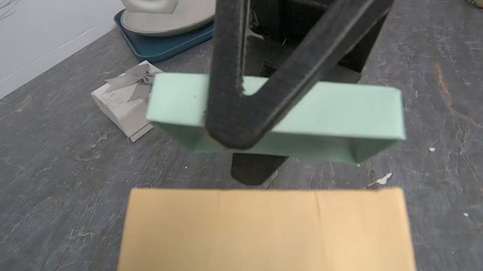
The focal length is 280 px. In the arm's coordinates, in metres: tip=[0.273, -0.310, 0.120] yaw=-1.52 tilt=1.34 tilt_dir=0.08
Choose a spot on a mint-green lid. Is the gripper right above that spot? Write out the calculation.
Mint-green lid: at (341, 110)
Spot straight below the gripper: (267, 255)
Offset right in the image ≈ 0.028 m
Offset up in the image ≈ 0.024 m
Image right, in the arm's axes = (cos(yaw), sin(yaw)) = (cos(-1.52), sin(-1.52)) = (0.051, -0.999)
Image up, in the arm's axes = (-sin(yaw), cos(yaw)) = (0.999, 0.051)
Move = offset right * image right + offset up * image up = 0.028 * (0.051, -0.999) + 0.024 * (0.999, 0.051) = (0.025, -0.027) m
New position = tip + move = (0.273, -0.310) + (0.025, -0.027) = (0.298, -0.337) m
Distance to move = sqrt(0.025^2 + (-0.027)^2) = 0.037 m
Lined up (within 0.02 m)? 0.037 >= 0.02, so no
